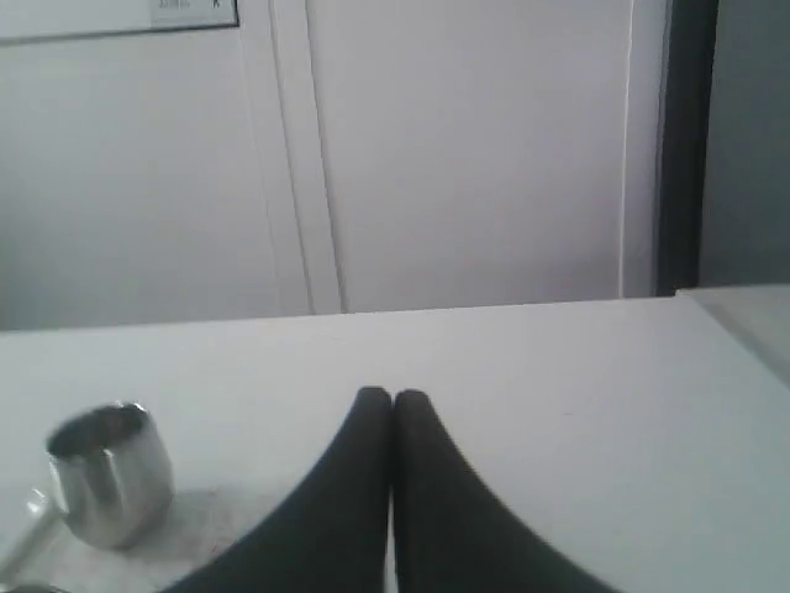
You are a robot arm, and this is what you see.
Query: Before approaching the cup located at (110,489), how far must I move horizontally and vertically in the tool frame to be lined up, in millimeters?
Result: The alignment correction needed for the cup located at (110,489) in the gripper frame is 182 mm to the left and 202 mm down.
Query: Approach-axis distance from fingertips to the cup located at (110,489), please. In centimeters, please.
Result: 22.7 cm ahead.
